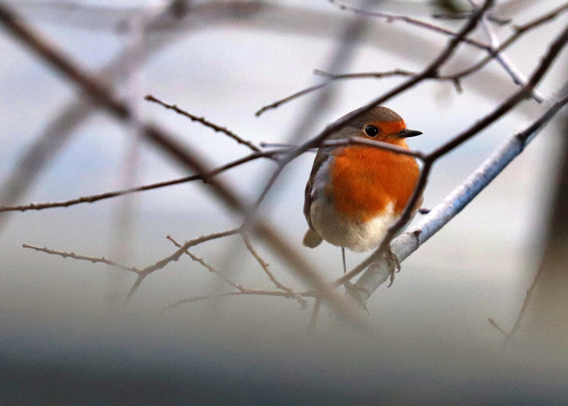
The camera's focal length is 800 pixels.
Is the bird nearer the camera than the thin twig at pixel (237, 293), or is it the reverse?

the thin twig

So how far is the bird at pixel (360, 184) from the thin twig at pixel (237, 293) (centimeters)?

approximately 17.5 cm

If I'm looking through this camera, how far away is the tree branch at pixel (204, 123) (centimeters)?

approximately 39.1 cm

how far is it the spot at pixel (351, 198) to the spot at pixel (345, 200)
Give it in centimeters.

approximately 0.4 cm

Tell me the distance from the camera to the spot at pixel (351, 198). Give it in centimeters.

approximately 54.3 cm

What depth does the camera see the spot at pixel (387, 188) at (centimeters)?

approximately 54.3 cm

